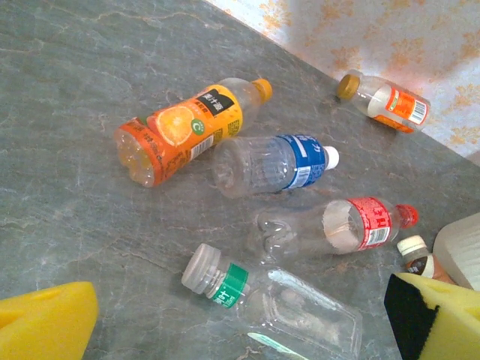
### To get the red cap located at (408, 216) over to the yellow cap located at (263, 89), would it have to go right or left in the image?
Left

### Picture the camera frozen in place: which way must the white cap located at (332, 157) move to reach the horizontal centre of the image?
Left

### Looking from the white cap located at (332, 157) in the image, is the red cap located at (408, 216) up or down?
Down

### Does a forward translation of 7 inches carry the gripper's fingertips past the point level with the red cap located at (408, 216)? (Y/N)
N

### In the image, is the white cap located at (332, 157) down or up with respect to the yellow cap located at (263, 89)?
Down

